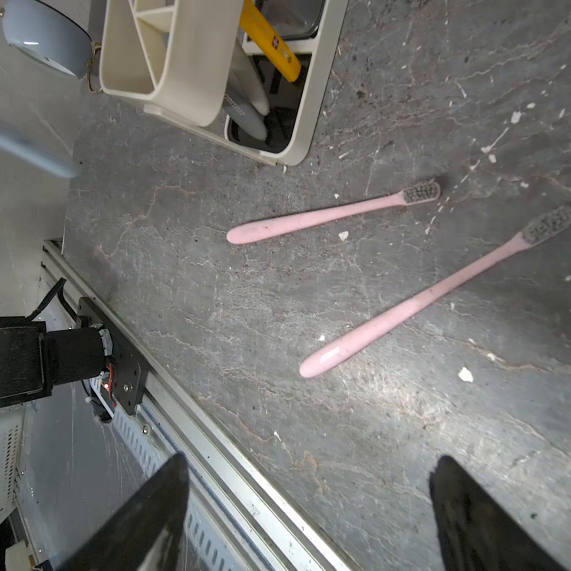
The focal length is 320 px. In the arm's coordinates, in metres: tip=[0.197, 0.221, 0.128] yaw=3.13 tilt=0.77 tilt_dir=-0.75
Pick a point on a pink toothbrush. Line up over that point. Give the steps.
Pink toothbrush: pixel (556, 221)
Going straight down, the gripper lands at: (432, 382)
Offset right in the picture ≈ 0.060 m
Offset up in the picture ≈ 0.082 m
Picture right, in the arm's axes = (cos(yaw), sin(yaw)) = (cos(3.13), sin(3.13)) = (-1.000, 0.012)
Picture up, in the arm's axes = (-sin(yaw), cos(yaw)) = (-0.012, -1.000)
Move = offset right × picture right + offset up × picture up = 0.060 × (-1.000, 0.012) + 0.082 × (-0.012, -1.000) = (-0.061, -0.081) m
Target = tip + move = (0.197, 0.221) + (-0.061, -0.081) = (0.136, 0.140) m
Length of the move = √((-0.061)² + (-0.081)²) = 0.101 m
Lined up to begin with (within 0.02 m)? 0.101 ≥ 0.02, so no
